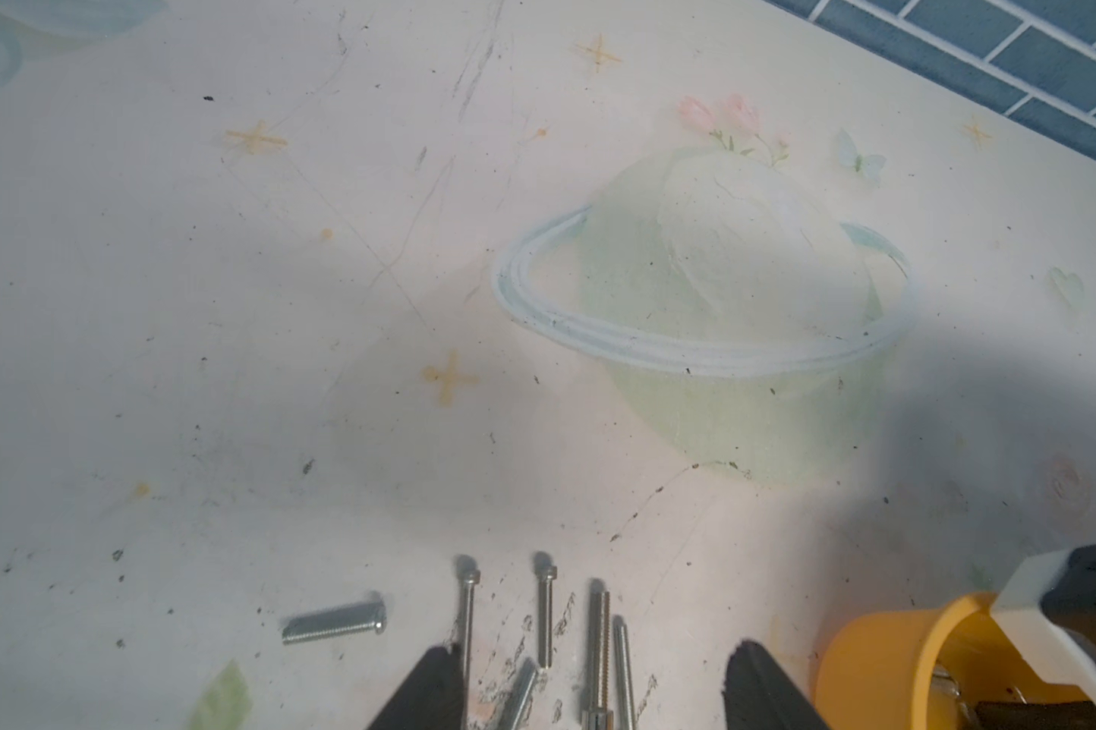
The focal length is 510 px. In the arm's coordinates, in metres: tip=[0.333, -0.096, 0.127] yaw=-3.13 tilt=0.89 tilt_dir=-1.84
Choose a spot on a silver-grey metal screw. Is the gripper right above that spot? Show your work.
Silver-grey metal screw: pixel (622, 630)
Going straight down, the gripper lands at: (495, 610)
Offset right in the picture ≈ 0.052 m
Offset up in the picture ≈ -0.009 m
Picture right, in the arm's axes = (cos(yaw), sin(yaw)) = (cos(-3.13), sin(-3.13)) = (-1.000, -0.012)
Picture up, in the arm's axes = (-sin(yaw), cos(yaw)) = (0.012, -1.000)
Move = offset right · picture right + offset up · picture up = 0.052 · (-1.000, -0.012) + (-0.009) · (0.012, -1.000) = (-0.052, 0.008) m
Target = tip + move = (0.333, -0.096) + (-0.052, 0.008) = (0.281, -0.088) m
Length of the move = √((-0.052)² + 0.008²) = 0.053 m
Lined up (within 0.02 m)? 0.053 ≥ 0.02, so no
